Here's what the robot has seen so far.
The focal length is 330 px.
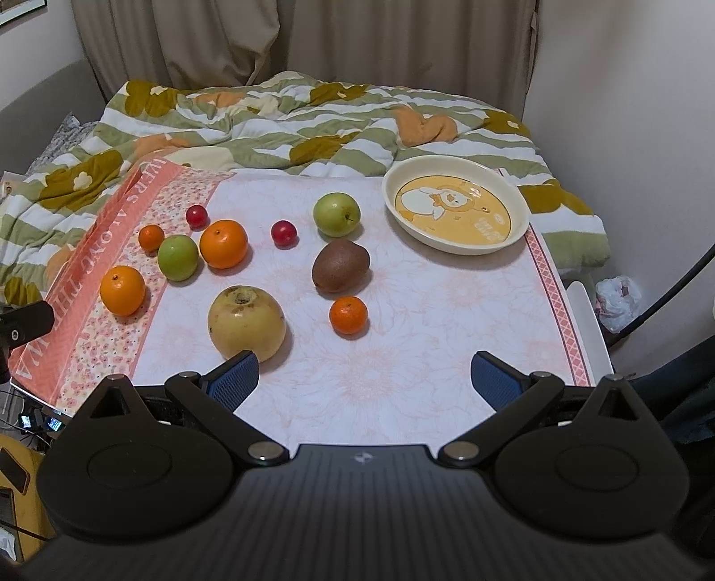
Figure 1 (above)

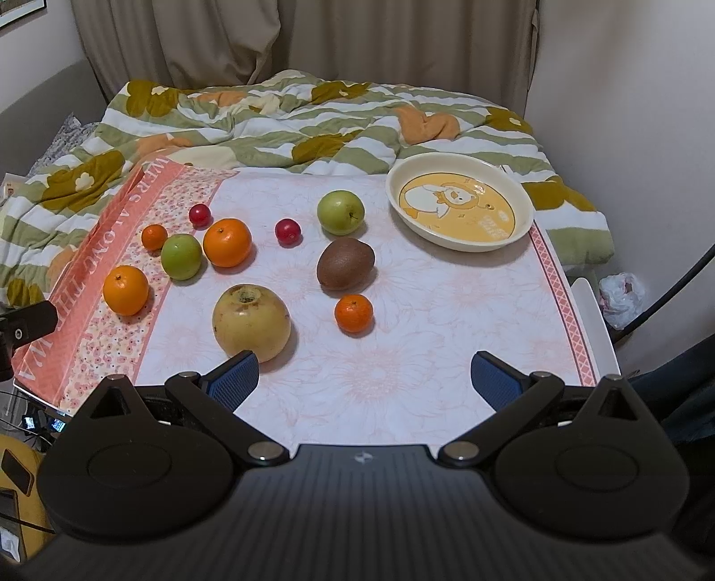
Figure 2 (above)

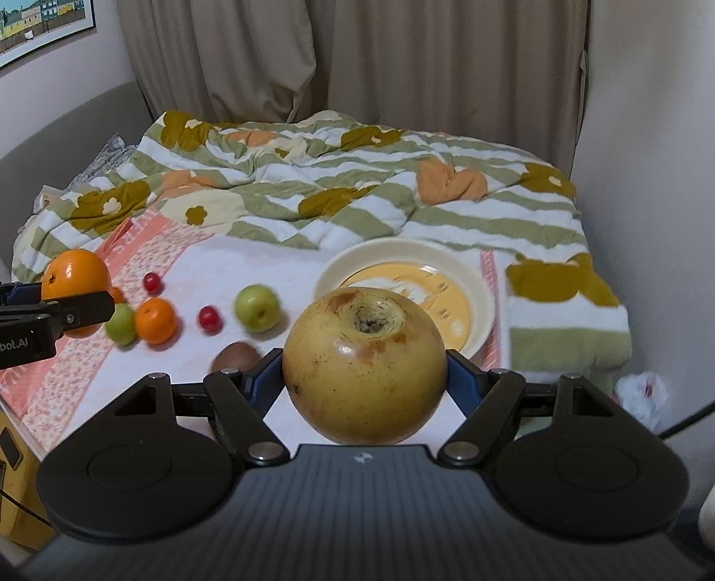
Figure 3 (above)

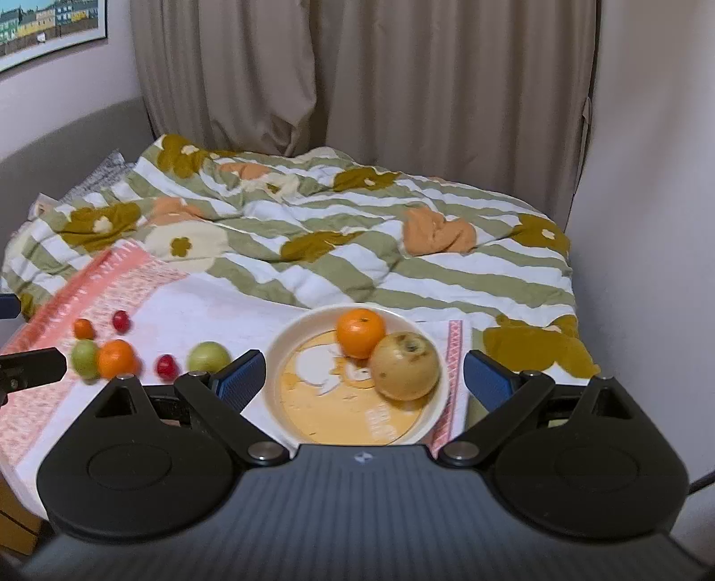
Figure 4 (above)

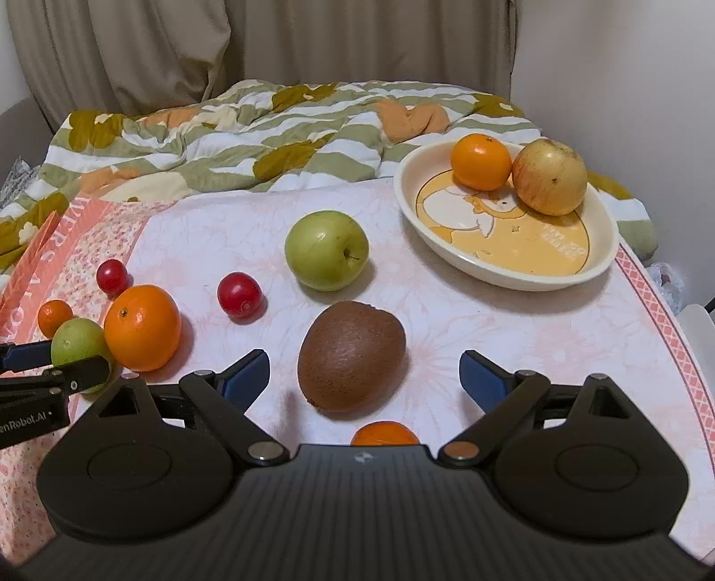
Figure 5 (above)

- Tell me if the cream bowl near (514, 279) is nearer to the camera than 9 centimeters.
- No
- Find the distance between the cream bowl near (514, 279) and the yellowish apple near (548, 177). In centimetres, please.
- 11.4 centimeters
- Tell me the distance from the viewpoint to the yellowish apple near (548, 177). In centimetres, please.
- 23.7 centimeters
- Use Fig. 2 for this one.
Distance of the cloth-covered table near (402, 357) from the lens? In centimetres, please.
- 30.3 centimeters
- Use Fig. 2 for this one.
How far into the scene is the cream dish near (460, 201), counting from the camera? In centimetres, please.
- 44.6 centimeters
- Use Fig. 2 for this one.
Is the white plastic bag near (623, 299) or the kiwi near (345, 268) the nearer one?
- The kiwi
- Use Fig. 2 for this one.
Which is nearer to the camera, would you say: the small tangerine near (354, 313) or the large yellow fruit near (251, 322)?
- The large yellow fruit
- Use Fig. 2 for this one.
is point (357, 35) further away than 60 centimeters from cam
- Yes
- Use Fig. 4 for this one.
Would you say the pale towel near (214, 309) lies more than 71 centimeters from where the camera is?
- No
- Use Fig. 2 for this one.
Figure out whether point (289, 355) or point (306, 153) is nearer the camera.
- Point (289, 355)
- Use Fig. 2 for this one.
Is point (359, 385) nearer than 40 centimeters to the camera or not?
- Yes
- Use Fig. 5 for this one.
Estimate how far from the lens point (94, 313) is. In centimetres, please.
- 22.2 centimeters
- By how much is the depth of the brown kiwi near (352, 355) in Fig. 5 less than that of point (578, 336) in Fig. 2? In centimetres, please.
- 17.0 centimeters
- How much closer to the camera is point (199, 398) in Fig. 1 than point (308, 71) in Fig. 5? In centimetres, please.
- 111.7 centimeters
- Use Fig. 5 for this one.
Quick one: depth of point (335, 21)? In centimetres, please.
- 102.1 centimeters
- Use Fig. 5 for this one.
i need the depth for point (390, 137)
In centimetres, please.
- 75.8 centimeters
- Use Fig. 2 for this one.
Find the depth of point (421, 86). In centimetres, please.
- 136.5 centimeters
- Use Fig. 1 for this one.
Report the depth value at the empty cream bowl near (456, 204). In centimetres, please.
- 44.9 centimeters
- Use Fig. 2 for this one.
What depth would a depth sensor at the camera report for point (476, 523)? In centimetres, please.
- 3.7 centimeters
